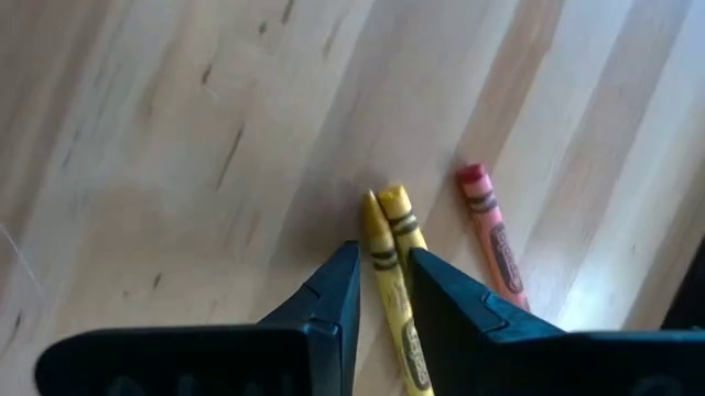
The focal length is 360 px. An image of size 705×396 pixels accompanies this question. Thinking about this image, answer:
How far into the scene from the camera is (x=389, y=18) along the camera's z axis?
0.104 m

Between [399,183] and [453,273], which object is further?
[399,183]

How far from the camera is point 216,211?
99mm

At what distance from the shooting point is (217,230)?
10.0 cm

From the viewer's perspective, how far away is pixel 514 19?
0.383 feet

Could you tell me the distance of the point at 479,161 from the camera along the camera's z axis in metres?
0.123

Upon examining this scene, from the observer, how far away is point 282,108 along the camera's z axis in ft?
0.327

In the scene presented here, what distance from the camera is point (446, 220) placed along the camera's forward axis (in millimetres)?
123

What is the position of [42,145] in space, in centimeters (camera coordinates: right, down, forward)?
(-7.5, -1.3, 8.4)

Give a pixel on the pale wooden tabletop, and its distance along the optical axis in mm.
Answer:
[165,143], 92 mm

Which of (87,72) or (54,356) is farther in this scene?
(87,72)

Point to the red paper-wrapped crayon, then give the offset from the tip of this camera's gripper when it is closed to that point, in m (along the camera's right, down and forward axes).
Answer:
(491,244), offset (0.037, -0.002, 0.018)

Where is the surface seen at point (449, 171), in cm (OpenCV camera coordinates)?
(3.0, -0.9, 12.0)

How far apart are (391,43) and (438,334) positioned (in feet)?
0.267

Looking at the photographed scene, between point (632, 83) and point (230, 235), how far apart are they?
157mm

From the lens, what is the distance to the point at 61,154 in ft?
0.281

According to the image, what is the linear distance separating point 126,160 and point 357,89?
6.5 centimetres

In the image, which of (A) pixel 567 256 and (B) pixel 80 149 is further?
(A) pixel 567 256
